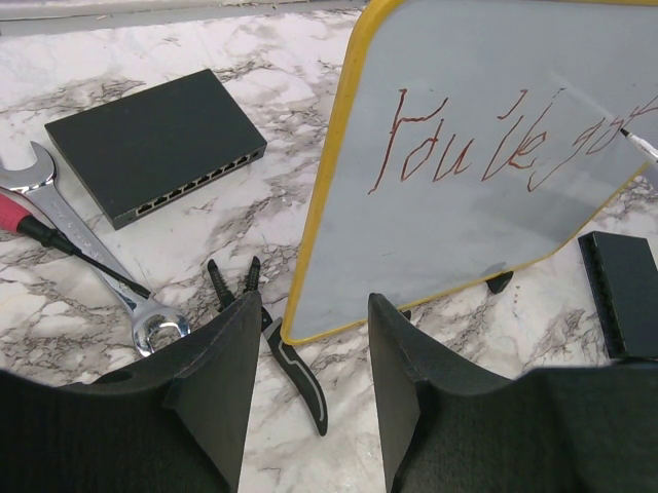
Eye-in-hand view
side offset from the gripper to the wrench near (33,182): 23.7 centimeters left
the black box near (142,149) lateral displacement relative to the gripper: 15.9 centimeters left
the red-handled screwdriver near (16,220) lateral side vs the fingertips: left
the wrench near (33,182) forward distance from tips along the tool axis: 17.1 centimeters
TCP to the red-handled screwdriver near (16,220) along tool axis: 13.1 centimeters
